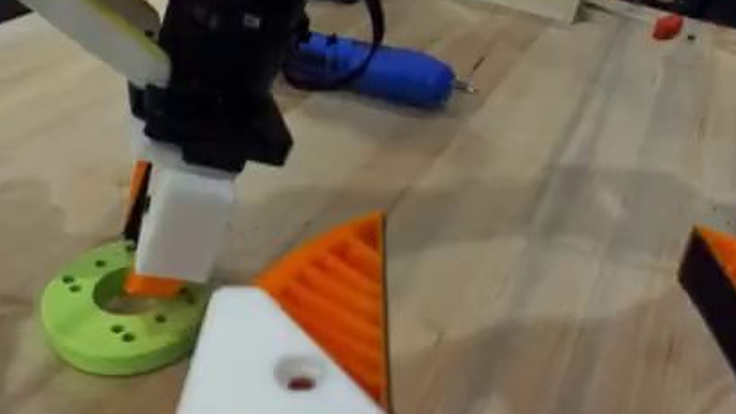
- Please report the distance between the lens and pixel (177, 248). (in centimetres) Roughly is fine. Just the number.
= 32
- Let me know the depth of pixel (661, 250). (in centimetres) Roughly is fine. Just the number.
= 46
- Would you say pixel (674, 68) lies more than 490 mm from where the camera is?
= yes
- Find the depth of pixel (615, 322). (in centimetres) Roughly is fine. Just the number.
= 40
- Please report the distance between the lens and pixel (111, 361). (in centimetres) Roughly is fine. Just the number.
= 33
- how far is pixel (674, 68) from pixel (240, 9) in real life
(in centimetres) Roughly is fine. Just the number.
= 62
